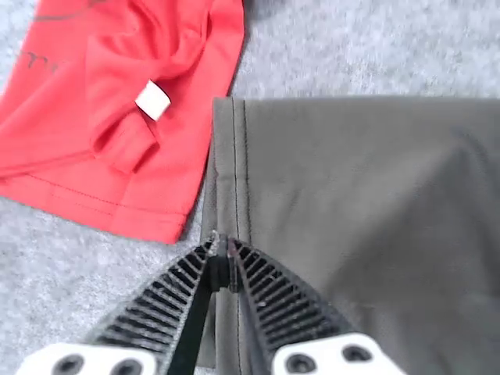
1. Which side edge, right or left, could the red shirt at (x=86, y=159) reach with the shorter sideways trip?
left
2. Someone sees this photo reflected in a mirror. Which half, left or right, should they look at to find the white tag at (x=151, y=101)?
right
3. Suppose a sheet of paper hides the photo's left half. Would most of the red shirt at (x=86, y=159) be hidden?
yes
